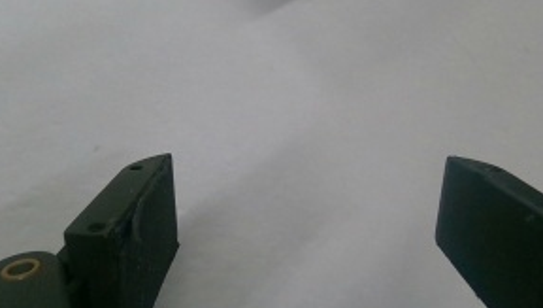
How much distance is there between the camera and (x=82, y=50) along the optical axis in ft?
0.463

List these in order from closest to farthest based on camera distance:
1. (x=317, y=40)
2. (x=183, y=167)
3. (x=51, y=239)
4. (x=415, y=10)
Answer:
(x=51, y=239)
(x=183, y=167)
(x=317, y=40)
(x=415, y=10)

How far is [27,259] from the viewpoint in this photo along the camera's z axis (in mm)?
66

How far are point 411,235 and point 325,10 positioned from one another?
0.344 feet

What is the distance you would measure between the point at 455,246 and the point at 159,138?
9.4cm

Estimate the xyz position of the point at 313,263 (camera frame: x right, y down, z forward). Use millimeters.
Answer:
(14, 36, 133)

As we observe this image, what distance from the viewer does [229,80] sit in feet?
0.507

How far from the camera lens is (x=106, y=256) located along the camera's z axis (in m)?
0.064

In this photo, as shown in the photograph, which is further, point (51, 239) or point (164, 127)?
point (164, 127)

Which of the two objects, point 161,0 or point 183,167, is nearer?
point 183,167

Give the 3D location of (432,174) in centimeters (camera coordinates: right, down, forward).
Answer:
(6.5, 0.9, 16.6)

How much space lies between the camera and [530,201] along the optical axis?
7.5 cm

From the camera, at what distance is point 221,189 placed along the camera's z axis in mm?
135

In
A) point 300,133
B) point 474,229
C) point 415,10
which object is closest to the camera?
point 474,229

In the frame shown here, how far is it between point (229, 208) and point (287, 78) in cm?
6.0

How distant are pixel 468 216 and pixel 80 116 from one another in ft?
0.378

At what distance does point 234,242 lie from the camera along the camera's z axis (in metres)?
0.128

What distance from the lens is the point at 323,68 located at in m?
0.172

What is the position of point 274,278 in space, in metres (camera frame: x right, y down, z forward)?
(0.001, 0.039, 0.127)

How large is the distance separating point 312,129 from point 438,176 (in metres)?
0.056

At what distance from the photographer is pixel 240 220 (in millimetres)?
132

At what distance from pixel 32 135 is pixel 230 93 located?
6.6 cm

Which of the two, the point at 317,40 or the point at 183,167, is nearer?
the point at 183,167
